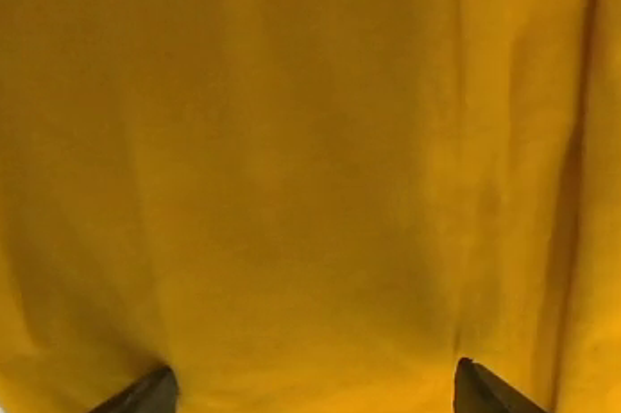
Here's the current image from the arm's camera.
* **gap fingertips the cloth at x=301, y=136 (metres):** 0.053
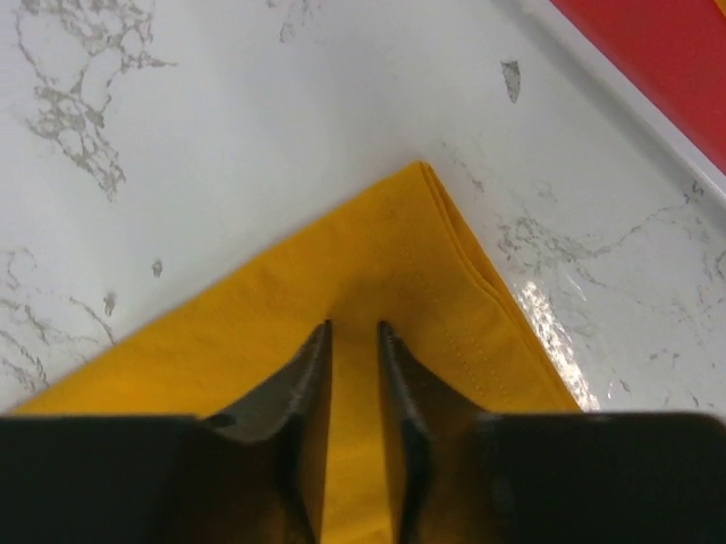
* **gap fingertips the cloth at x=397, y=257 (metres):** 0.029
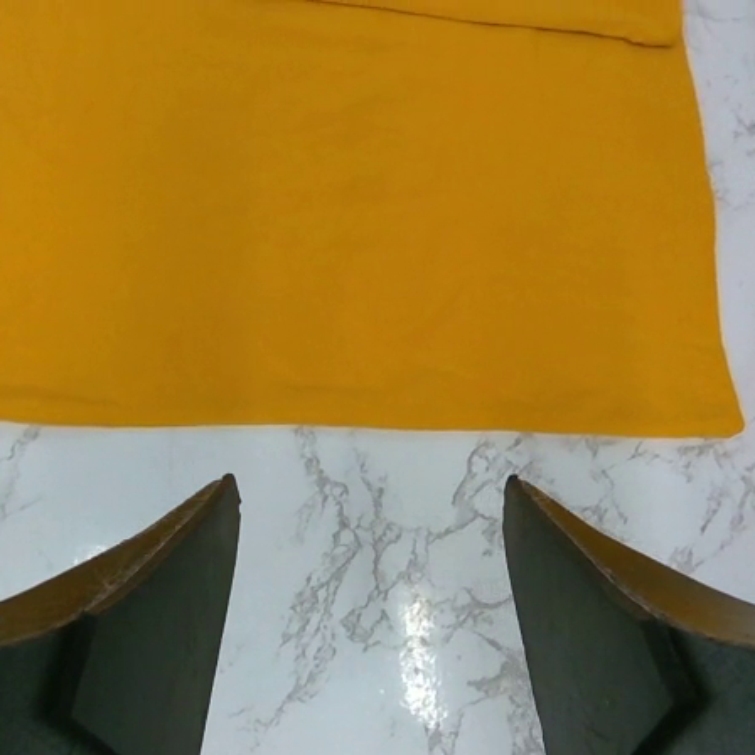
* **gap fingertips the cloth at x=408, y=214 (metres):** 0.210
